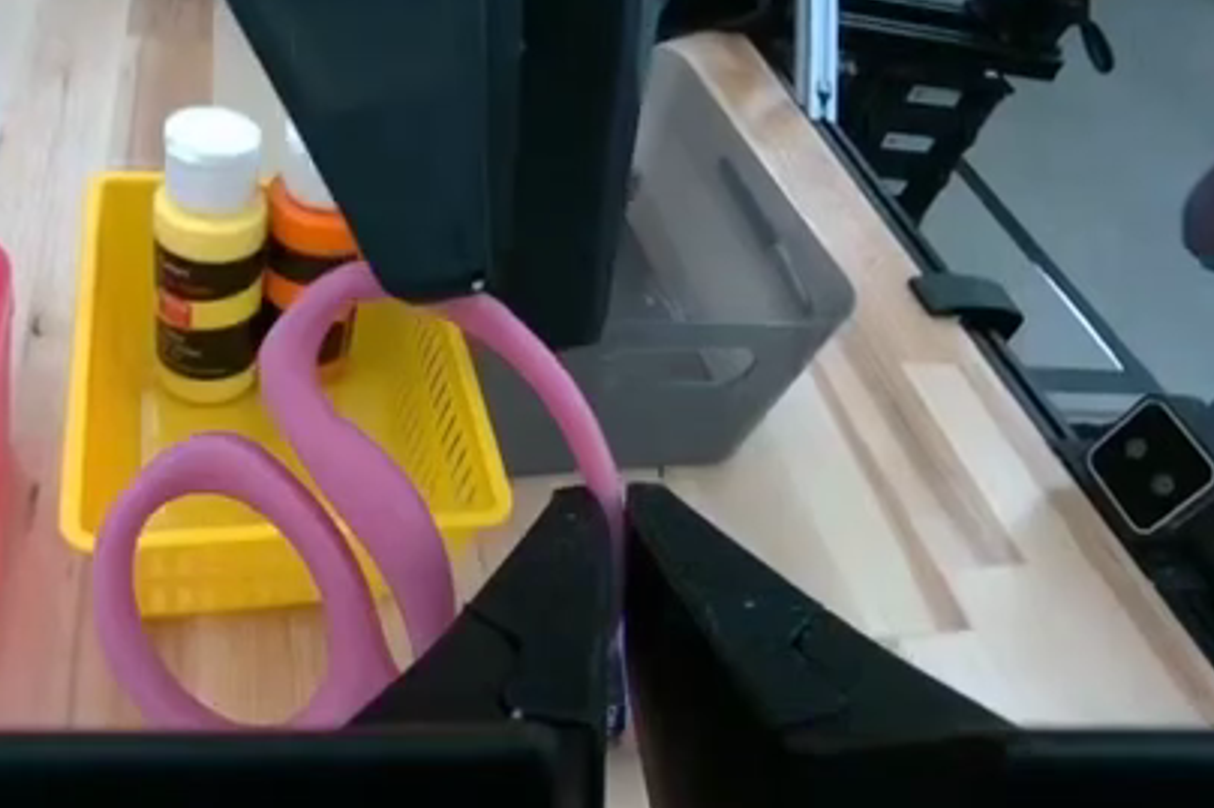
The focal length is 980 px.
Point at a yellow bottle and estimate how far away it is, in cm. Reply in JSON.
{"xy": [208, 205], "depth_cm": 28.5}
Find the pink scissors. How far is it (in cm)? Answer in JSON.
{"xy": [220, 464], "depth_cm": 13.4}
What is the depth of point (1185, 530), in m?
0.381
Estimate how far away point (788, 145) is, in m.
0.589
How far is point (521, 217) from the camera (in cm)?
12.7
